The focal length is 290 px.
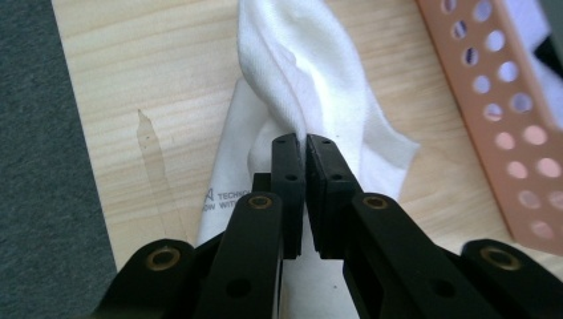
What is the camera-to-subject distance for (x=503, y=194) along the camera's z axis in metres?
0.151

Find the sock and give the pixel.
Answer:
(319, 85)

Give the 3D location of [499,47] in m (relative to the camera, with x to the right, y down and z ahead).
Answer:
(0.097, -0.050, 0.127)

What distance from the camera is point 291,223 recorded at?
0.277 feet

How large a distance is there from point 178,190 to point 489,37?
16.6 cm

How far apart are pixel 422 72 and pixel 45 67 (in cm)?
100.1

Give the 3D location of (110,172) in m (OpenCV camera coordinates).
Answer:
(-0.088, 0.006, 0.148)

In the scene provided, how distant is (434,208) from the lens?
6.25 inches

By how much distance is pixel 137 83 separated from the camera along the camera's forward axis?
15.5 cm

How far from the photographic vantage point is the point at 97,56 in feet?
0.508

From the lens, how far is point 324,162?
9.1 centimetres

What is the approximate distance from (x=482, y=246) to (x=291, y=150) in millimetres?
59

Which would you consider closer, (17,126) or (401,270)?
(401,270)

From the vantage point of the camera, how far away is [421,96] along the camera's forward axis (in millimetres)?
165

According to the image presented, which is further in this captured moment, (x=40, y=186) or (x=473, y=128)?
(x=40, y=186)

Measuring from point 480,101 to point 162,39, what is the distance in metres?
0.172

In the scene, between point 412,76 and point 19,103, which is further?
point 19,103

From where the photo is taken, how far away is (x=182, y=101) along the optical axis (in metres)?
0.155
